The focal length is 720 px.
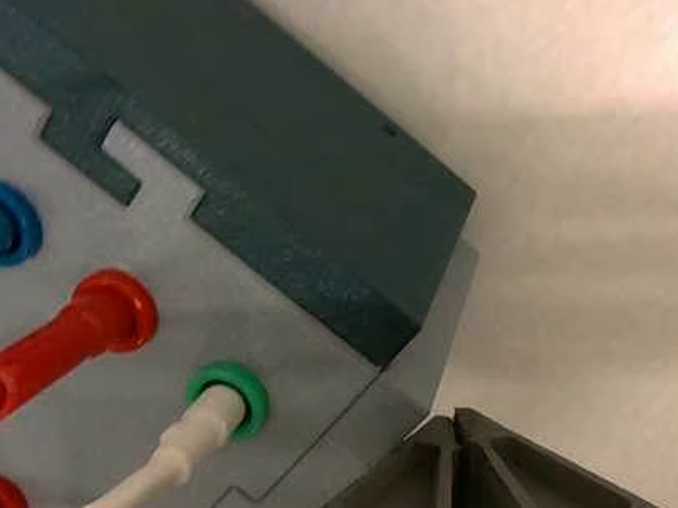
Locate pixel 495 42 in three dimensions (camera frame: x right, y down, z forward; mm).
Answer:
(37, -49, 168)

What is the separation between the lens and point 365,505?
88mm

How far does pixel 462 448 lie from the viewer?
11.6 centimetres

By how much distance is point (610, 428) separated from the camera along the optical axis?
0.194 meters

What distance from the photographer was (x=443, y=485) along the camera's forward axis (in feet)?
0.314

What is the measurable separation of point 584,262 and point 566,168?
0.025m

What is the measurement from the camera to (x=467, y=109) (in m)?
0.176

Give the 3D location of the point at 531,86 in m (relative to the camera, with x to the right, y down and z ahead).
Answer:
(0.046, -0.040, 0.169)

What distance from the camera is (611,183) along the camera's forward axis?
0.562ft

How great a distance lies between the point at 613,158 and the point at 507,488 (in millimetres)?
104

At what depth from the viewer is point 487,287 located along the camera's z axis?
190mm

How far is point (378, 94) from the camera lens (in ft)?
0.593

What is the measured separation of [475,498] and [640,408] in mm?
101

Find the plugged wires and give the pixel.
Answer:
(64,349)
